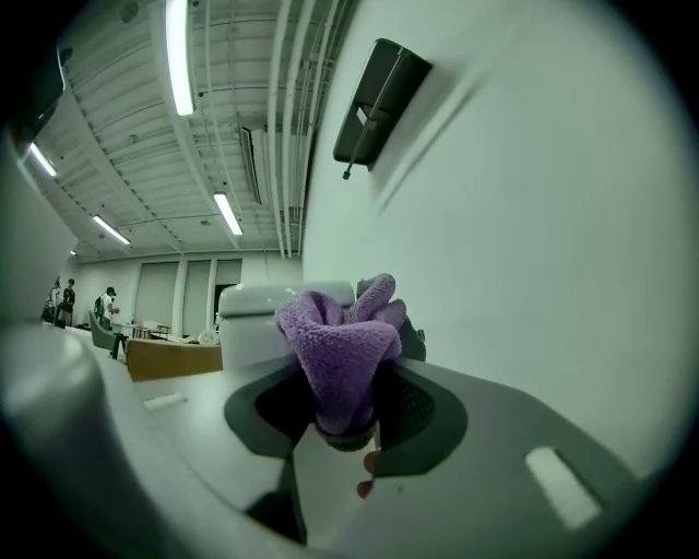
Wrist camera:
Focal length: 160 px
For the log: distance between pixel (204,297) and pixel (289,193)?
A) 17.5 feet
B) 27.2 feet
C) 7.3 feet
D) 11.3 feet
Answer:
D
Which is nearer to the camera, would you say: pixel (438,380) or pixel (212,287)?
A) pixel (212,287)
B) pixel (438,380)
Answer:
B
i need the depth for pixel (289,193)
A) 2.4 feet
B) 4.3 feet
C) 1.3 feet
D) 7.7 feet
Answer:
D
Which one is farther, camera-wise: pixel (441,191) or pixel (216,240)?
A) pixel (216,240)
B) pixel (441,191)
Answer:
A
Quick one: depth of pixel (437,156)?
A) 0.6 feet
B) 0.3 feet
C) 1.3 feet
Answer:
A
